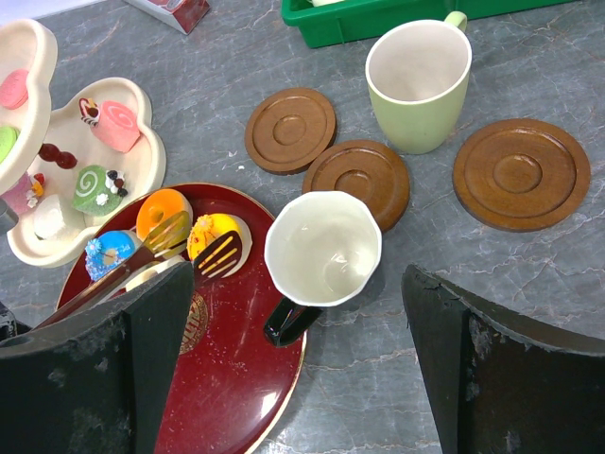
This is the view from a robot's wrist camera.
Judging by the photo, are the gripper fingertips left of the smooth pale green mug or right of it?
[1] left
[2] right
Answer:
1
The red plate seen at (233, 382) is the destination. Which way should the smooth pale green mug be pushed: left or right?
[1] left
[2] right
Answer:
1
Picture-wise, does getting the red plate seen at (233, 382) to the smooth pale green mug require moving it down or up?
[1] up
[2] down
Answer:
1
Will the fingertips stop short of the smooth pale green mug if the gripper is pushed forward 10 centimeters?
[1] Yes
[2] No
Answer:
1
